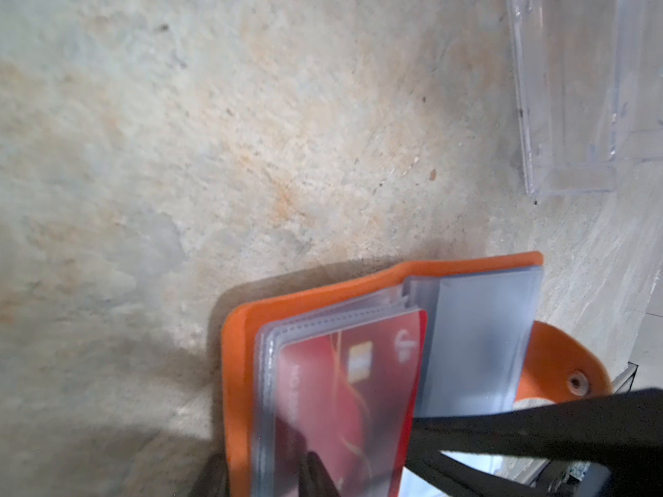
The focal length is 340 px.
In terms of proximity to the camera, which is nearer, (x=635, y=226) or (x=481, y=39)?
(x=481, y=39)

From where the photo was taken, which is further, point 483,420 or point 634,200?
point 634,200

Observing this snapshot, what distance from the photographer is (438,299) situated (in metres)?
0.128

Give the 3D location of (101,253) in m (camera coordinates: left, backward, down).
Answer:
(0.045, -0.059, 0.001)

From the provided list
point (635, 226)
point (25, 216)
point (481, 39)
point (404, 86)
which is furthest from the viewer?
point (635, 226)

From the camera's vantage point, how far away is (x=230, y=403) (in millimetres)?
80

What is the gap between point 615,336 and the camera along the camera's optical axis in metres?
0.483

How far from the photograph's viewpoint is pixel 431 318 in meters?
0.127

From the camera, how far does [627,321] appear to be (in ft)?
1.707

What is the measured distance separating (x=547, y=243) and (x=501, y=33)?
0.435ft

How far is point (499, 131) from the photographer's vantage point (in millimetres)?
166

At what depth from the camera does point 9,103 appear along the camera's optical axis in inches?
1.85

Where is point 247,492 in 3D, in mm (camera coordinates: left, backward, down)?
(22, -83, 60)

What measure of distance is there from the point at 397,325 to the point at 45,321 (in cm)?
8.9

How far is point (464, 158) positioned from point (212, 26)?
0.361 ft

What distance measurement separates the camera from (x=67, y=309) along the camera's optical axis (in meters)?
0.056

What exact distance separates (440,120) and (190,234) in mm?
99

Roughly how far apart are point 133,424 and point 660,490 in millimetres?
137

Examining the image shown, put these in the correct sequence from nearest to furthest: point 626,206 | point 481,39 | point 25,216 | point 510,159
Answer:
point 25,216, point 481,39, point 510,159, point 626,206

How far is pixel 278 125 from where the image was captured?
8.4cm

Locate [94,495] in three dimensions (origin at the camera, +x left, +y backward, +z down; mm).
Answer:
(53, -64, 52)

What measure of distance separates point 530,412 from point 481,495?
35mm

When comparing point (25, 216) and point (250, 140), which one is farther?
point (250, 140)
